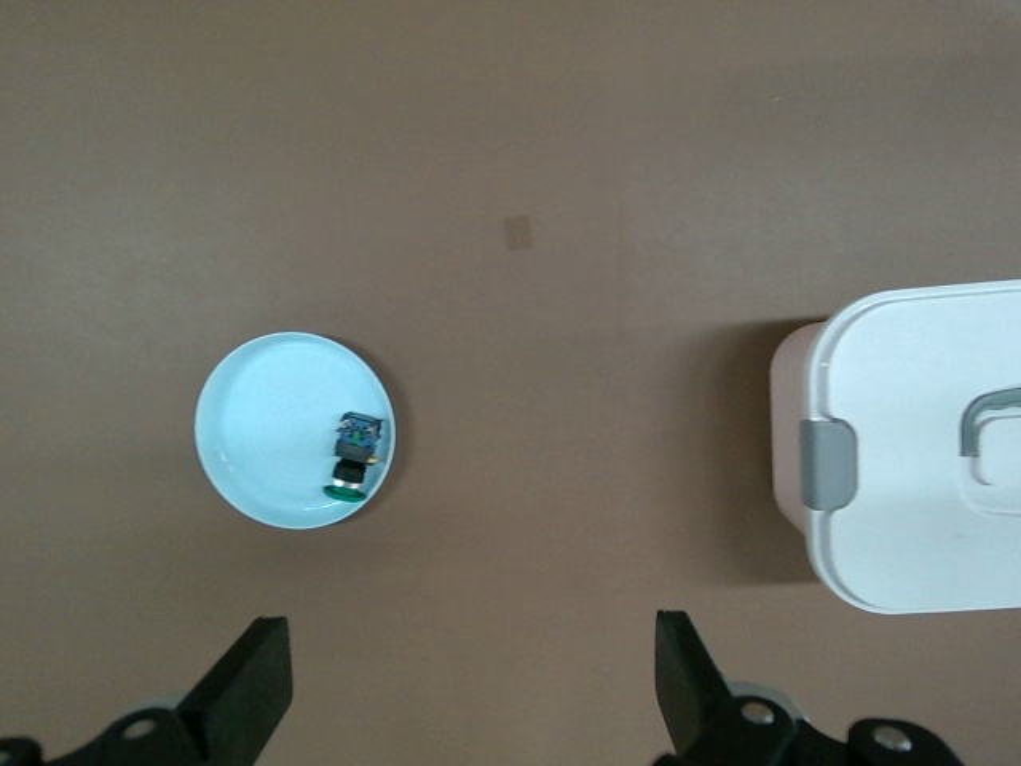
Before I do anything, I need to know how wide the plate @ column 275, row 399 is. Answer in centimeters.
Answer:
I'd say 18.4 centimeters.
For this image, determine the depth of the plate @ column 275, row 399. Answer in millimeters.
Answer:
Depth: 582 millimeters.
